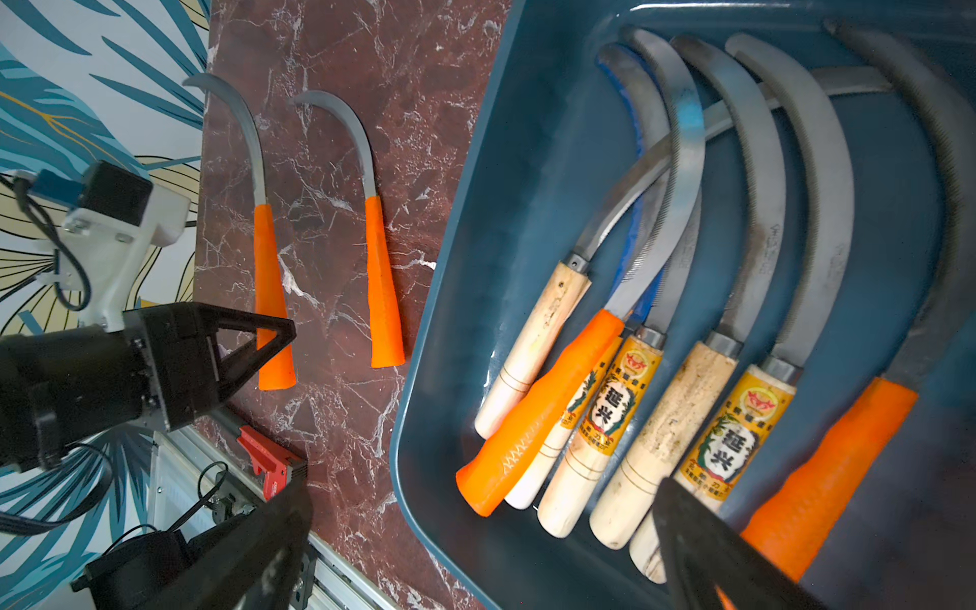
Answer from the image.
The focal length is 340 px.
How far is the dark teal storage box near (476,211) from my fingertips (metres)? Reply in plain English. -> About 0.147 m from the dark teal storage box near (476,211).
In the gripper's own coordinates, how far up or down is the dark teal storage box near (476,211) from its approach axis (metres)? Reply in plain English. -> The up/down move of the end effector in its own frame that lines it up with the dark teal storage box near (476,211) is 0.041 m up.
